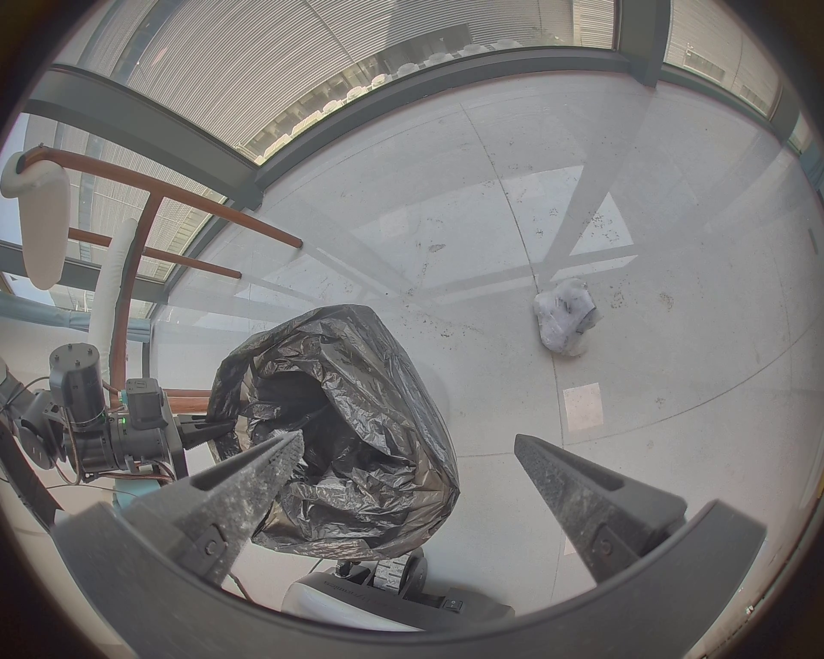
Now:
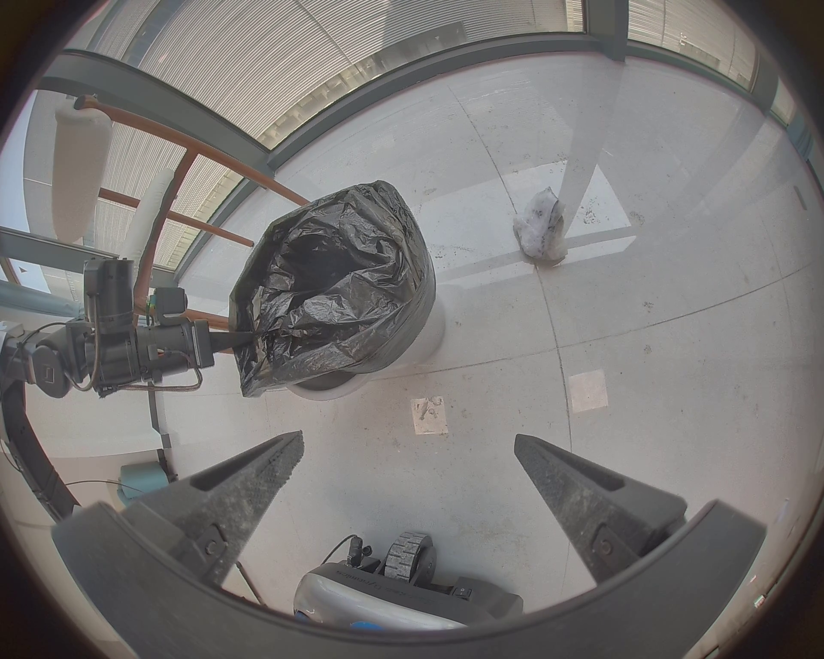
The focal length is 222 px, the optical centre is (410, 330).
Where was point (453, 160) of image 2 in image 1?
[466, 208]
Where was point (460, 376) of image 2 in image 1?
[460, 464]
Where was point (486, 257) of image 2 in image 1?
[498, 342]
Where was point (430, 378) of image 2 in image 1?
hidden
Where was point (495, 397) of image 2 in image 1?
[494, 487]
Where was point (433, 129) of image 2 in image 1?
[443, 162]
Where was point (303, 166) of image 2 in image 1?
[294, 189]
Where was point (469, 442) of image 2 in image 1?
[465, 521]
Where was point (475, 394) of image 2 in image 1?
[474, 482]
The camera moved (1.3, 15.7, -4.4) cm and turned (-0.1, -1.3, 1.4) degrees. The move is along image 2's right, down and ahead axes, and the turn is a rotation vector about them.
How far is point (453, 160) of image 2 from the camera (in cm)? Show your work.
Match in image 1: (466, 208)
Lens distortion: too large to triangulate
Depth by eye: about 44.8 cm
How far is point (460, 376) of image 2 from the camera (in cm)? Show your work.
Match in image 1: (460, 464)
Lens distortion: too large to triangulate
Depth by eye: about 40.6 cm
